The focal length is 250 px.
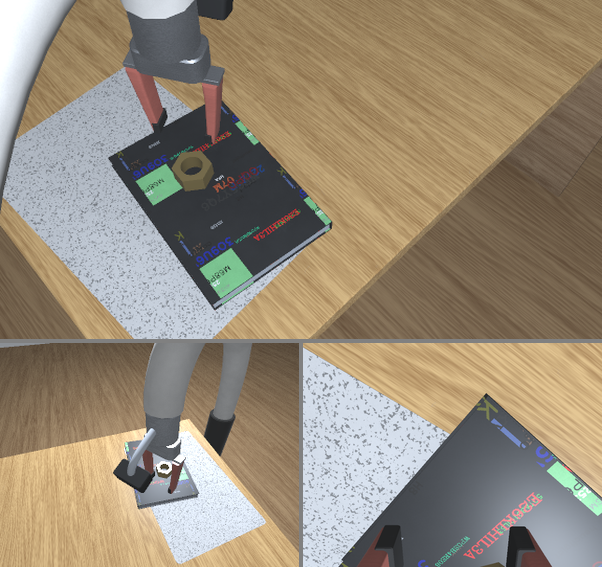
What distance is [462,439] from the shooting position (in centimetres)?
12.6

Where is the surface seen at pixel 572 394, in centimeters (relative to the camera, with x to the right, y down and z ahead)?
(6.4, -3.2, 13.2)

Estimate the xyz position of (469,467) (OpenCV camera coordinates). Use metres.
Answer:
(0.009, 0.007, 0.131)

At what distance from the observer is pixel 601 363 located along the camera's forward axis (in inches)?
4.98

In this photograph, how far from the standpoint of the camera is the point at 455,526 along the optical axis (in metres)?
0.143

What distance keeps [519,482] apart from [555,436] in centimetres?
3.5

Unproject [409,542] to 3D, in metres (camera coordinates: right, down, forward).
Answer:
(-0.026, 0.053, 0.149)

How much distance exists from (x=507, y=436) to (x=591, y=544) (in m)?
0.081

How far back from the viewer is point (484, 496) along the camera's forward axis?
0.136 m

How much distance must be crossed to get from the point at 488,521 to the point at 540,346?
0.096 m

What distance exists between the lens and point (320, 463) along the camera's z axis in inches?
6.09

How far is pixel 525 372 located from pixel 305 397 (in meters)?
0.122

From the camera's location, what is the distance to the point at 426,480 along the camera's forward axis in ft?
0.443

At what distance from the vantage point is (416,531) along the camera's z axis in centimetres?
14.6

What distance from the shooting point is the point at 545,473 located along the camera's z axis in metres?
0.129

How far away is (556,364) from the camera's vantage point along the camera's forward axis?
0.420ft
